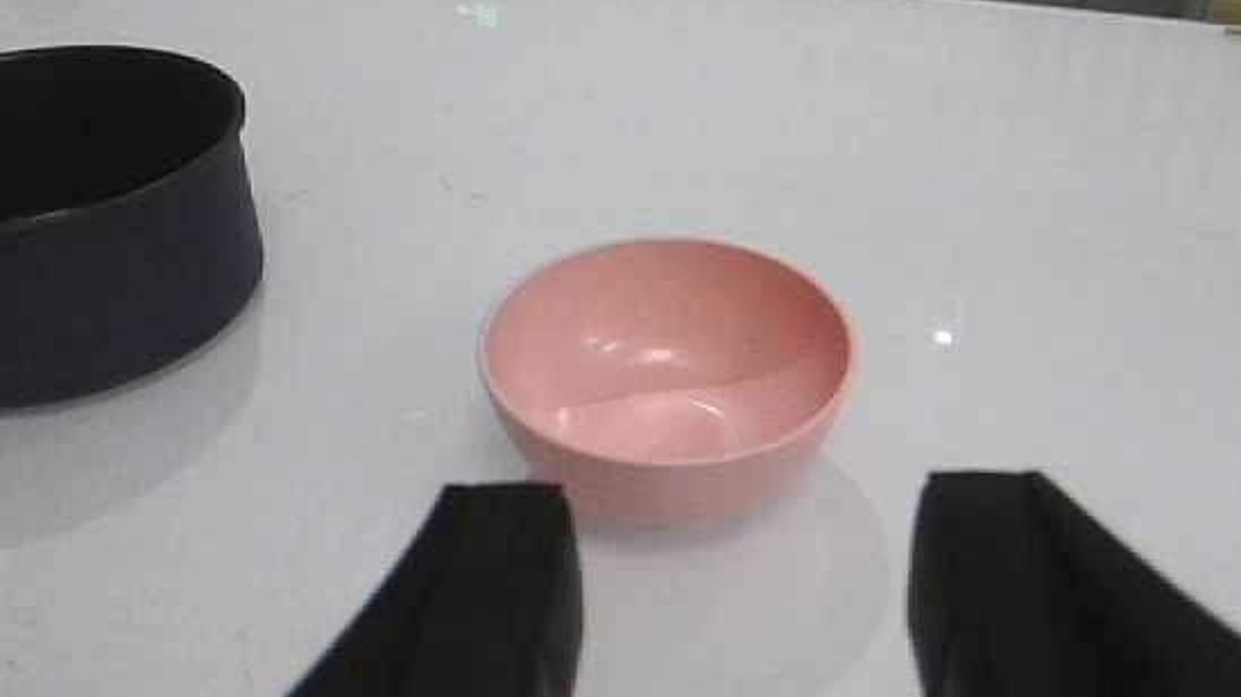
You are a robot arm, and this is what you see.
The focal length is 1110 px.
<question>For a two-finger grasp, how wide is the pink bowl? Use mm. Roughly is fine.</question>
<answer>127 mm</answer>
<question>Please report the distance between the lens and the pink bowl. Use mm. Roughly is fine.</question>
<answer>452 mm</answer>
